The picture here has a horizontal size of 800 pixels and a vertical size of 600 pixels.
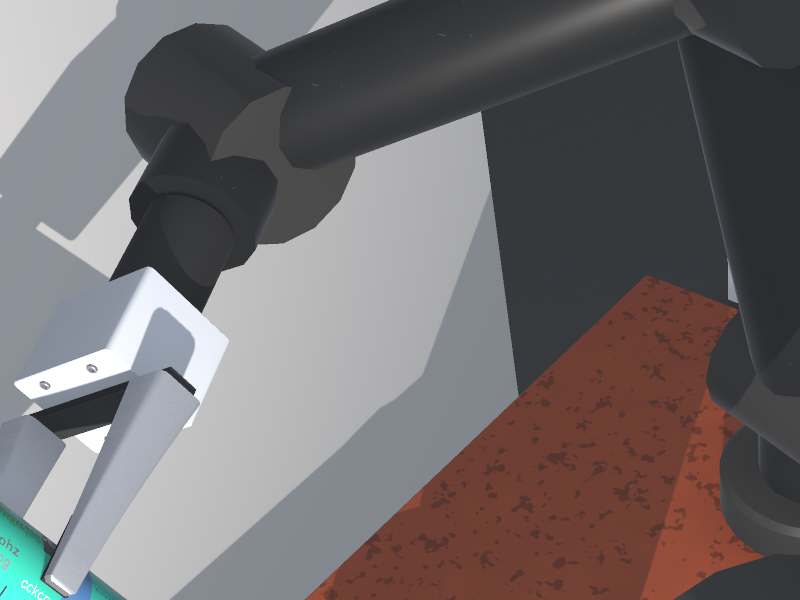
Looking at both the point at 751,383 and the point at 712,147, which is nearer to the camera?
the point at 712,147

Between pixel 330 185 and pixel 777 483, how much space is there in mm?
345

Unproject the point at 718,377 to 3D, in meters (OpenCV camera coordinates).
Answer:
(0.192, 0.047, 0.908)

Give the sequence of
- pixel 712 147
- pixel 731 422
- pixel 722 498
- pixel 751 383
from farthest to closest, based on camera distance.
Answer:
pixel 731 422, pixel 722 498, pixel 751 383, pixel 712 147

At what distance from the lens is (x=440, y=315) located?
49.76 inches

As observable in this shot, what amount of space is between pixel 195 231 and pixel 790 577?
1.359ft

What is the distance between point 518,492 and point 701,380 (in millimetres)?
163

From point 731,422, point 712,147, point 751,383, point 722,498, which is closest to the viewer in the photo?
point 712,147

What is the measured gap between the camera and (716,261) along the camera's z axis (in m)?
2.328

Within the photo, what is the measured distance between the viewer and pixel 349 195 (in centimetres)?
112.1

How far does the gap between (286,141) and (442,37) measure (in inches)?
3.95

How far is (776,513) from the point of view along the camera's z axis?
36.15 inches

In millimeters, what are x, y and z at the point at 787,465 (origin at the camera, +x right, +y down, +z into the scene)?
(233, 100, 909)

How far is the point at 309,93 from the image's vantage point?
2.438ft

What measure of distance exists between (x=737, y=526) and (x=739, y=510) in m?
0.017

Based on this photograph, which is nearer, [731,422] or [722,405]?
[722,405]

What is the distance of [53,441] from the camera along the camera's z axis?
0.702 metres

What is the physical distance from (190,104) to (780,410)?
0.380 m

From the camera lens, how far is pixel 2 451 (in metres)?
0.690

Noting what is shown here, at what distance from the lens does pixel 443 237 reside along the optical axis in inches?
48.40

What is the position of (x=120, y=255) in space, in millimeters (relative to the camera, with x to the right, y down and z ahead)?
(-179, -29, 968)

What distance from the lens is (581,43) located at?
692 mm
